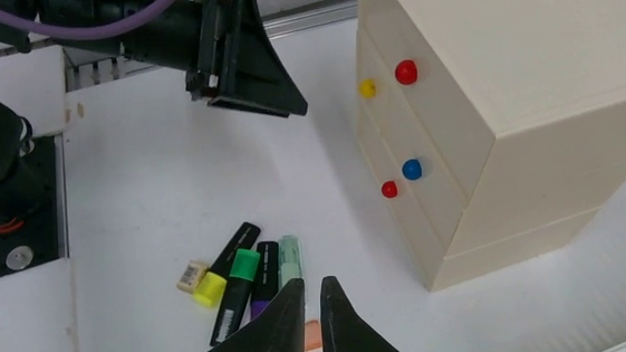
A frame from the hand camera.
[request] Suppose the lens faces south horizontally: is the red knob seen at column 407, row 73 more to the west or east of the image centre?
a) west b) east
[reply] a
[request] From the camera's view, is the claim 'the yellow highlighter cap seen at column 209, row 293 is not left of the red knob seen at column 407, row 73' mistaken?
a) yes b) no
[reply] a
[request] If I'm facing the camera, should I look to my left or right of the yellow knob seen at column 367, row 87 to find the yellow highlighter cap seen at column 209, row 293?
a) right b) left
[reply] a
[request] Calling sorted(objects, key=lambda o: o.y) on pixel coordinates with y pointing down, which is last, the yellow knob seen at column 367, row 87 or the yellow highlighter cap seen at column 209, row 293?
a) the yellow knob b) the yellow highlighter cap
[reply] b
